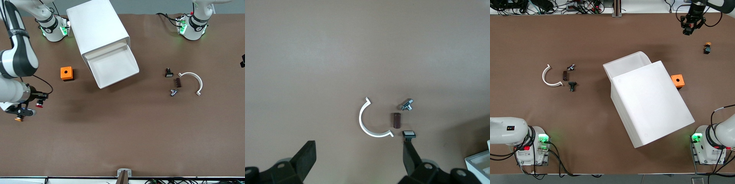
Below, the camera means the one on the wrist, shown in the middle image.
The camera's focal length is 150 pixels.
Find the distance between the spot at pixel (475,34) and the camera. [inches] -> Approx. 23.0 in.
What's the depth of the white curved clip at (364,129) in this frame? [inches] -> Approx. 24.4 in.
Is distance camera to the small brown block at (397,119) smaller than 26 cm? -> No.
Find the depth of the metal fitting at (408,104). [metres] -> Approx. 0.606 m.
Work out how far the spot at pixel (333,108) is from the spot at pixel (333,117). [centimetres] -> Approx. 4.0 cm.
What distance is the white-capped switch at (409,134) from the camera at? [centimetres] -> Approx. 61.9 cm.
